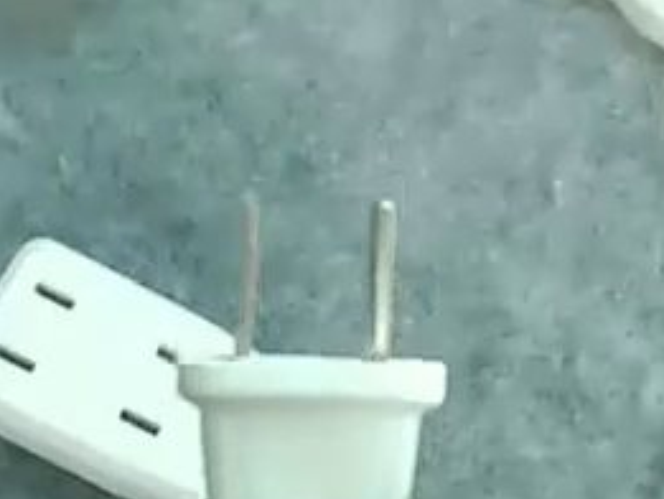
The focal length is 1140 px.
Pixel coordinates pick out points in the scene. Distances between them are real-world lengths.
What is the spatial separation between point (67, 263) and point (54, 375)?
19mm

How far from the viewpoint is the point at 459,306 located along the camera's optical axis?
0.212 m

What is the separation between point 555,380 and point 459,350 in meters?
0.019

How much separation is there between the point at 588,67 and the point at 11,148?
4.54 inches

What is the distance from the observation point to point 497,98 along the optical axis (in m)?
0.232

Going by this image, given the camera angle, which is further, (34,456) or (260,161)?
(260,161)

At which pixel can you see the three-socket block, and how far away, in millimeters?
[69,370], 179 millimeters

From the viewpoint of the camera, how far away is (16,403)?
17.6 cm

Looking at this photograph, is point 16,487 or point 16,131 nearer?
point 16,487

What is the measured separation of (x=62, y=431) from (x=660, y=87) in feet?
0.459

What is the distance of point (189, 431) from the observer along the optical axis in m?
0.179

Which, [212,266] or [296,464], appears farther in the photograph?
[212,266]

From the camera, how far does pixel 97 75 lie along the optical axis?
222 millimetres

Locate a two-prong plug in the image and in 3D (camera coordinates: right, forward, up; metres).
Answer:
(309, 441), at (-0.002, 0.102, -0.017)

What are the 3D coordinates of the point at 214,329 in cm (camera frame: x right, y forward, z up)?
(-1.9, 18.6, -1.3)

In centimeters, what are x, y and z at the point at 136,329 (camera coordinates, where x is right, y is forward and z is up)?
(-3.1, 18.3, -1.3)

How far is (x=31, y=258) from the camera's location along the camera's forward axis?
186 millimetres

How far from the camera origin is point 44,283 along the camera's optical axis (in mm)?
184

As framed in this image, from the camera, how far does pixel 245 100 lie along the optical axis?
224 millimetres
